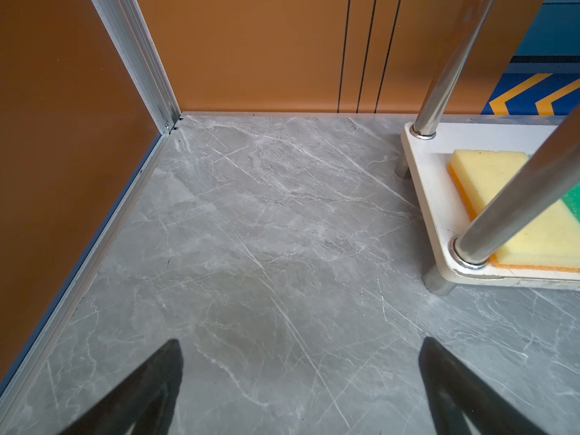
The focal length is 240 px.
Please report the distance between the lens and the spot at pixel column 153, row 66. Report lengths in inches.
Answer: around 17 in
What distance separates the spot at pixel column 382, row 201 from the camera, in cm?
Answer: around 32 cm
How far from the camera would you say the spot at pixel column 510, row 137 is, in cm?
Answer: around 28 cm
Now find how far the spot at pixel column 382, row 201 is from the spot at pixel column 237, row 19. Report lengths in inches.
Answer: around 13 in
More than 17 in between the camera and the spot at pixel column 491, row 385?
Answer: no
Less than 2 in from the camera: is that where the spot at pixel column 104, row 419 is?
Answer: no
